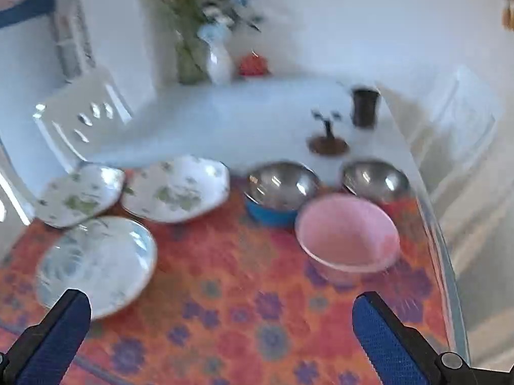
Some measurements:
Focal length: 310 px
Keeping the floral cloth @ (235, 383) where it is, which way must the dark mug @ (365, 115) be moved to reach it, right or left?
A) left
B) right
A) left
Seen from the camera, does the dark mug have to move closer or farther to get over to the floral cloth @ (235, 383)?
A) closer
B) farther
A) closer
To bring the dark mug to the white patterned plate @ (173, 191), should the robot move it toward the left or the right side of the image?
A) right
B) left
B) left
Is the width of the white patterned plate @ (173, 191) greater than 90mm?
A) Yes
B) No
A) Yes
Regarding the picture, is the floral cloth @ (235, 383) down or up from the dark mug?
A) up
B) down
B) down
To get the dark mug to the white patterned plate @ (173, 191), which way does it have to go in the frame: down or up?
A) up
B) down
B) down
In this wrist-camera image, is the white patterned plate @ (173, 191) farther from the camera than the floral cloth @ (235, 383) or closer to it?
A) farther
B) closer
A) farther
